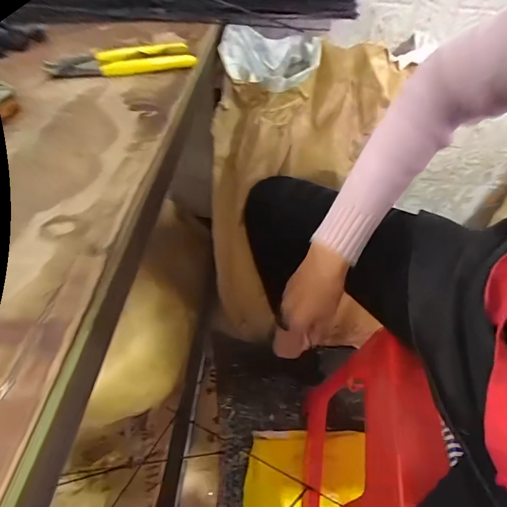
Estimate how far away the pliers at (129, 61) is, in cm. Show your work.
Edge pixels: (45, 71), (191, 54)
Physical size across the view ≈ 17.0 cm
Size in pixels = √((191 − 45)² + (71 − 54)²) = 147 px
Focal length ≈ 360 px
Distance from the camera = focal length × physical size ÷ size in pixels = 360 × 17.0 ÷ 147 = 41.6 cm
